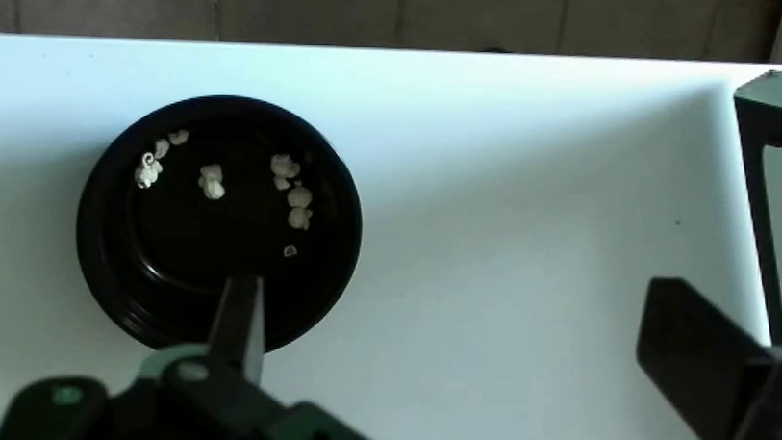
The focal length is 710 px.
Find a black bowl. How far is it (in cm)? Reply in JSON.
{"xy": [169, 241], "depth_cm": 49.3}
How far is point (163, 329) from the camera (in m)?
0.469
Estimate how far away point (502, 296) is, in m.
0.568
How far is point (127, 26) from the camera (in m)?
1.109
